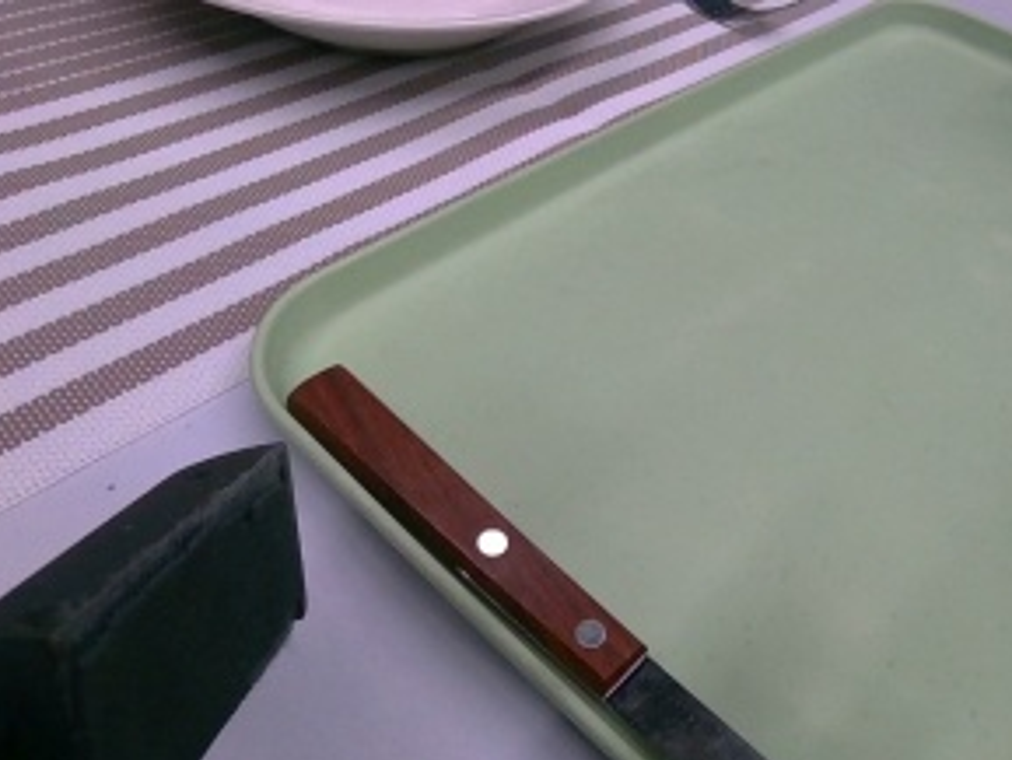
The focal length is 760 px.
> Is a left pan the correct fix for the striped woven placemat at (134,155) being off-centre? Answer in JSON.
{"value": "yes"}
> For the quickest grab of the green tray at (758,341), should the gripper parked at the right or left edge of the picture be used? Answer in JSON.
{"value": "right"}
> Does the left side of the frame lie nearer to the striped woven placemat at (134,155) than the right side does? Answer in JSON.
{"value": "yes"}
